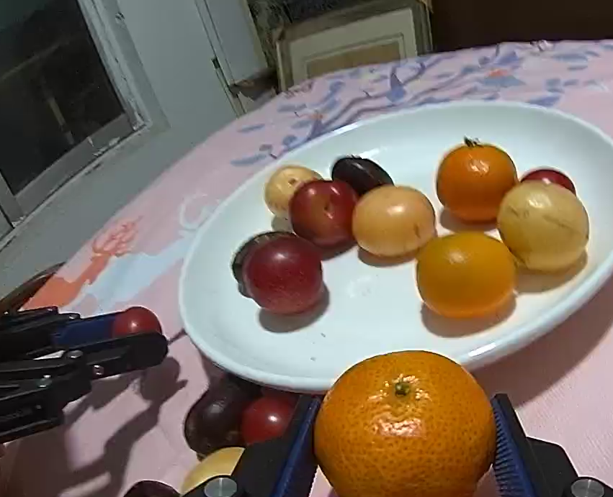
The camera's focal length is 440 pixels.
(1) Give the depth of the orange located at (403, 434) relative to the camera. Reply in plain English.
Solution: About 90 millimeters.
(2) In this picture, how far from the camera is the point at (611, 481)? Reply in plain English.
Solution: Maybe 99 millimeters.
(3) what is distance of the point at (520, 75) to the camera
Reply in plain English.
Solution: It's roughly 430 millimeters from the lens.
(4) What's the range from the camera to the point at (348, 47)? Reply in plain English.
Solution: About 1423 millimeters.
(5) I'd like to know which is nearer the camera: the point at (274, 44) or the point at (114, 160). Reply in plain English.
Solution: That's the point at (114, 160).
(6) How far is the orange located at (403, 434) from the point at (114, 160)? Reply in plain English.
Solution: I get 1458 millimeters.
